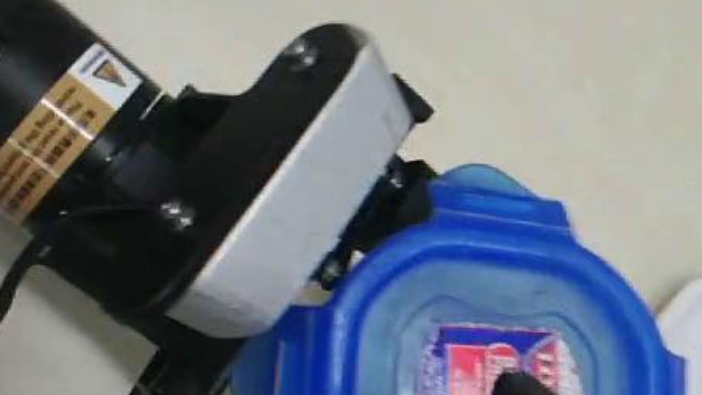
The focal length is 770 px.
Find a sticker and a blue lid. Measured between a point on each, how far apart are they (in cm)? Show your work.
Sticker: at (66, 120), depth ≈ 17.1 cm
Blue lid: at (368, 386), depth ≈ 16.9 cm
Difference in the image plane ≈ 8.9 cm
Depth difference = 17.1 - 16.9 = 0.2 cm
Straight-line distance = √(difference in the image plane² + depth difference²) = √(8.9² + 0.2²) = 8.9 cm
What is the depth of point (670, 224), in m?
0.398
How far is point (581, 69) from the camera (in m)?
0.408
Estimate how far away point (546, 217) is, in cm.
18.7
